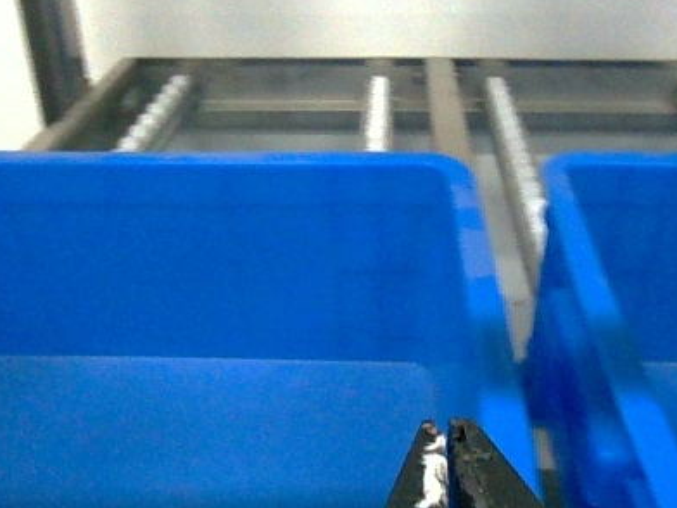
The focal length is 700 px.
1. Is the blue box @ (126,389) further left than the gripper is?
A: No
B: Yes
B
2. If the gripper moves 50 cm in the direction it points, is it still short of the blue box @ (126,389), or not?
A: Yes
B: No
B
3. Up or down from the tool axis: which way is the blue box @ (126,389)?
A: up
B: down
B
